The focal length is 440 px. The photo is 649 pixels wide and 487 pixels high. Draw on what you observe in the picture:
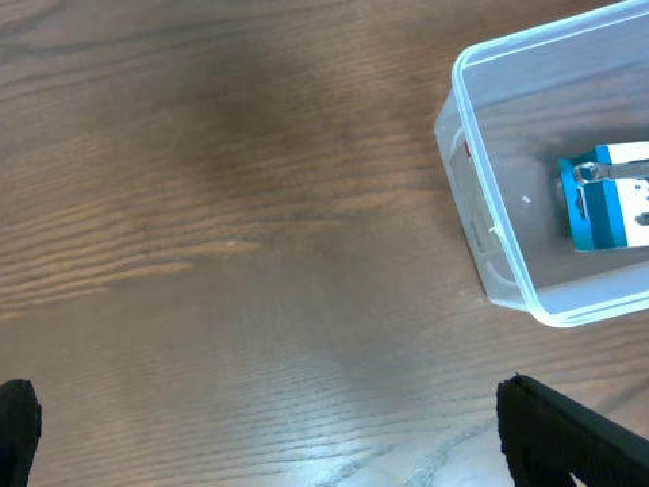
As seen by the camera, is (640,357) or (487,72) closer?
(487,72)

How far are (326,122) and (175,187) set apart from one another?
14.5cm

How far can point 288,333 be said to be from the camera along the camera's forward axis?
364 mm

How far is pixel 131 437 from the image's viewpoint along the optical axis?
35.0 centimetres

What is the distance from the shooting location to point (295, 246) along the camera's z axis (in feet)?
1.22

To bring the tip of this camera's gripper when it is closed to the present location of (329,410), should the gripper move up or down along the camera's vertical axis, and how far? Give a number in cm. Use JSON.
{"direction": "down", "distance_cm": 10.1}

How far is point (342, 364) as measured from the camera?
1.187 ft

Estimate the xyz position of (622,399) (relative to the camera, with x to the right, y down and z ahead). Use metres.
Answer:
(0.233, 0.123, 0.363)

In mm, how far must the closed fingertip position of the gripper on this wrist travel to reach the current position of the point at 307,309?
273

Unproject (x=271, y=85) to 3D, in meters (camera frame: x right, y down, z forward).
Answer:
(-0.048, -0.141, 0.391)

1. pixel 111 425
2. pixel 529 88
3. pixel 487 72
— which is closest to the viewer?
pixel 487 72

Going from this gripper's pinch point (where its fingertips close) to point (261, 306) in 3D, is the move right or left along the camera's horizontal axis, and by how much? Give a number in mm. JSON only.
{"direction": "left", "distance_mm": 44}

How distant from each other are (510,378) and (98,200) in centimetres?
37.9

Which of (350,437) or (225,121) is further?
(225,121)

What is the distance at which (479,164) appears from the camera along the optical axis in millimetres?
289

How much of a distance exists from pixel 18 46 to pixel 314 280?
1.180 ft

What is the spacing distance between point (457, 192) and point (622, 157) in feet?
0.38

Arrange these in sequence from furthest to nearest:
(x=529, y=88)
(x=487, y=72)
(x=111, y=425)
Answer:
(x=529, y=88) > (x=111, y=425) > (x=487, y=72)

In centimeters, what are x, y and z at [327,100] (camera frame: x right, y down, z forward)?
(0.2, -12.6, 39.0)

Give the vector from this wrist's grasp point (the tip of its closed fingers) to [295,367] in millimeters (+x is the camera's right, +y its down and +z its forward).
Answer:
(-15, 68, 266)

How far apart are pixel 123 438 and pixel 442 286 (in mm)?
294

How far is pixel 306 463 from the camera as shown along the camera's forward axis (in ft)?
1.15

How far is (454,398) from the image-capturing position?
0.36 meters

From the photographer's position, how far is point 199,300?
365 mm

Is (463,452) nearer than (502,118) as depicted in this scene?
Yes

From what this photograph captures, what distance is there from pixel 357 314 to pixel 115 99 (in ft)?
0.95

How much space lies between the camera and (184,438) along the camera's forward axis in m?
0.35
